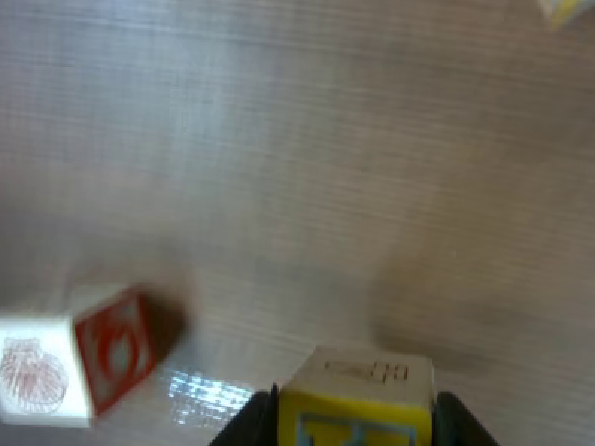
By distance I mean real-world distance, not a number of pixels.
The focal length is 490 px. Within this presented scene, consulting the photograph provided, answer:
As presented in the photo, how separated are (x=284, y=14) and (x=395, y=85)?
0.112 feet

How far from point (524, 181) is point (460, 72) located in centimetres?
3.1

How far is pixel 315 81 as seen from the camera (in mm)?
127

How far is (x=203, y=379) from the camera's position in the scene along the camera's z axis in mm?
159

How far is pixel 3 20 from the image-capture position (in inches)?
6.01

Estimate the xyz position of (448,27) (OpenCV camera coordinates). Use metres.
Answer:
(0.036, -0.047, 0.114)

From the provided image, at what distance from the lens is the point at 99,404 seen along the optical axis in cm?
13.7

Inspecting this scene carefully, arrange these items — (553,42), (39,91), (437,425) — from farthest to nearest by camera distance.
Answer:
1. (39,91)
2. (553,42)
3. (437,425)

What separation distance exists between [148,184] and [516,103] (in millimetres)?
105

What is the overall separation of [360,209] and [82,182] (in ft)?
0.284

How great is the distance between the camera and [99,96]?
14.8cm

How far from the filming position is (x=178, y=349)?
0.159 m

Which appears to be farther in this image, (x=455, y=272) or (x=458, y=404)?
(x=455, y=272)

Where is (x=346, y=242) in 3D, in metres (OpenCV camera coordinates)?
(0.014, 0.005, 0.134)

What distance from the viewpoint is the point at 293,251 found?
139 millimetres

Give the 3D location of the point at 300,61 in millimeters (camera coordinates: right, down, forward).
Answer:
(1, -42, 127)

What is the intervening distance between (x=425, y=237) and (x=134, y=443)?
12.6 centimetres

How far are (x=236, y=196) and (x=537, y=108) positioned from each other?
83 mm

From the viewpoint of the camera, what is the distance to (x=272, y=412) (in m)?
0.085

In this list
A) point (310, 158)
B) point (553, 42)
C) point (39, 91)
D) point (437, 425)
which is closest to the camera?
point (437, 425)

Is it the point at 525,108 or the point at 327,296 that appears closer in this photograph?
the point at 525,108

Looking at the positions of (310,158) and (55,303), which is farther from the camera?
(55,303)

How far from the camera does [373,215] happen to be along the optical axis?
130 mm
